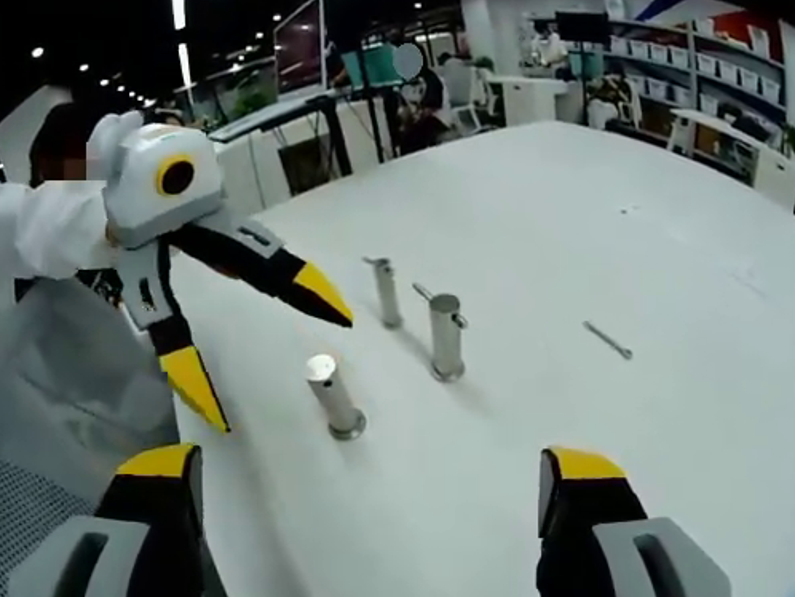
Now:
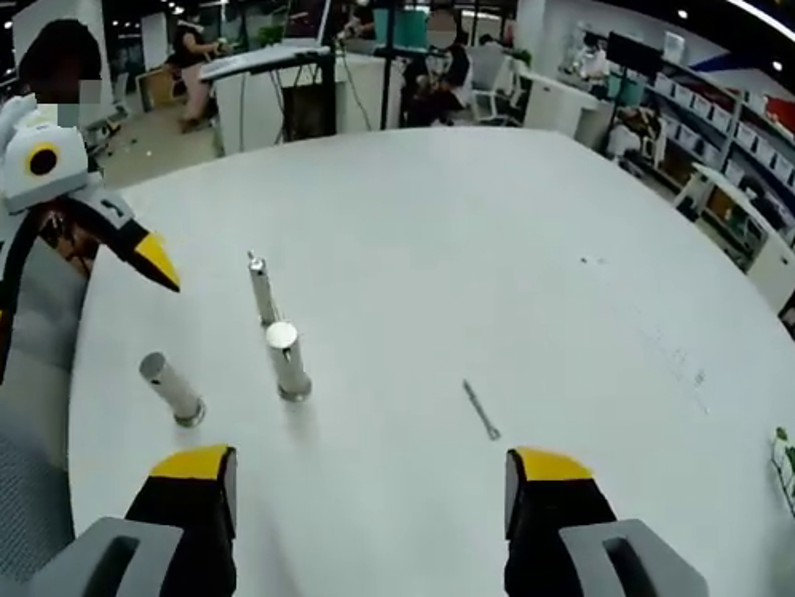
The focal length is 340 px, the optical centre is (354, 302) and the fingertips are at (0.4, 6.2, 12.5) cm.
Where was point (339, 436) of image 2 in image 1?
[506, 397]
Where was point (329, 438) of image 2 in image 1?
[498, 401]
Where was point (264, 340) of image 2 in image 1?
[400, 338]
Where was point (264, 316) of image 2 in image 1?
[389, 320]
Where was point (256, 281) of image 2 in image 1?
[382, 281]
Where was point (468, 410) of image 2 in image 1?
[596, 344]
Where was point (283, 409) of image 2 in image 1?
[445, 391]
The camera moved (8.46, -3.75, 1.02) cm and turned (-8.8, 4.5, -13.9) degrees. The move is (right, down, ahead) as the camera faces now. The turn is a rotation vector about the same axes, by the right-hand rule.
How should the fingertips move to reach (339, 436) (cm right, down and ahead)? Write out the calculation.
Match in image 1: (506, 397)
Lens distortion: too large to triangulate
Depth: about 21.7 cm
Right of the camera: about -1.0 cm
Down from the camera: about 9.0 cm
Offset = (right, down, depth) - fingertips = (-1.0, 9.0, 21.7) - (0.4, 6.2, 12.5) = (-1.4, 2.8, 9.2) cm
Would closing now pinch that exact spot? no
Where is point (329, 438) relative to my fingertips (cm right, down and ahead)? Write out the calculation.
Match in image 1: (498, 401)
Lens distortion: too large to triangulate
Depth: about 21.6 cm
Right of the camera: about -1.7 cm
Down from the camera: about 9.1 cm
Offset = (right, down, depth) - fingertips = (-1.7, 9.1, 21.6) - (0.4, 6.2, 12.5) = (-2.1, 2.9, 9.1) cm
Would closing now pinch that exact spot? no
